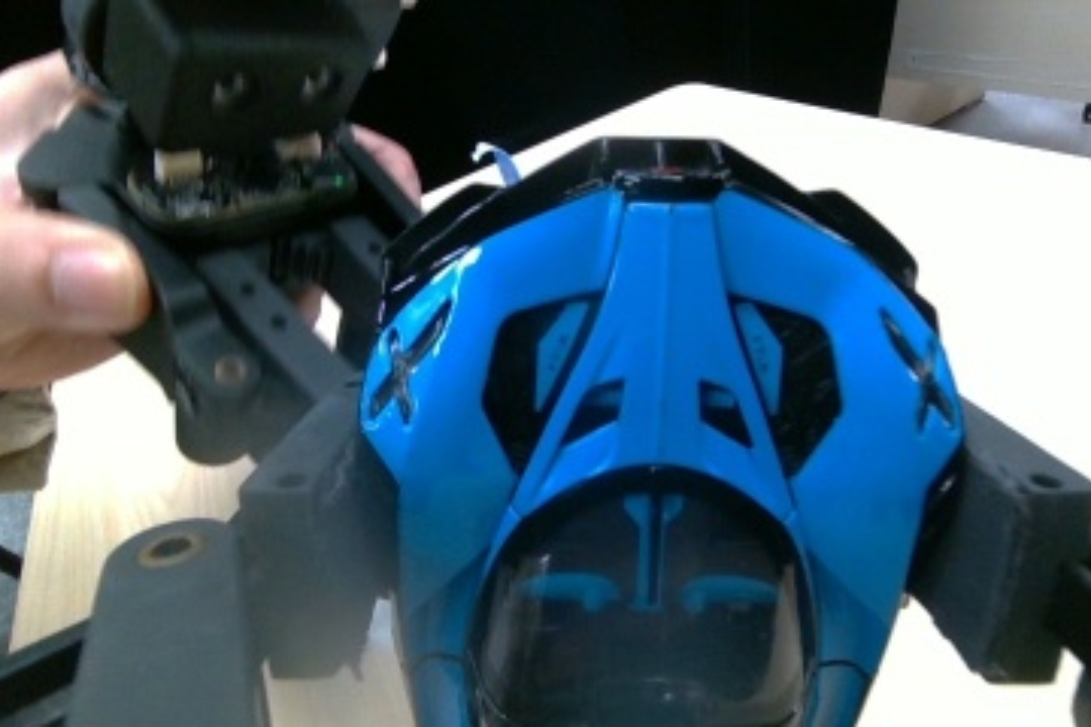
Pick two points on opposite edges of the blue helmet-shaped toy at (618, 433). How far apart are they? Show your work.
True size ≈ 6.5 cm
Edge pixels: (362, 433), (962, 433)
Apparent size = 962 - 362 = 600 px
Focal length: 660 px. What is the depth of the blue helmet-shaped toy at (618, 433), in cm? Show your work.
Depth = focal length × true size / apparent size = 660 × 6.5 / 600 = 7.2 cm
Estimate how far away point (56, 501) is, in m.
0.349
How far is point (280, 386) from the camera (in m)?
0.123
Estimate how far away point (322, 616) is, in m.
0.069
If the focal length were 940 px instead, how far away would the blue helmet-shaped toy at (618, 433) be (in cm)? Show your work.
Depth = focal length × true size / apparent size = 940 × 6.5 / 600 = 10.2 cm
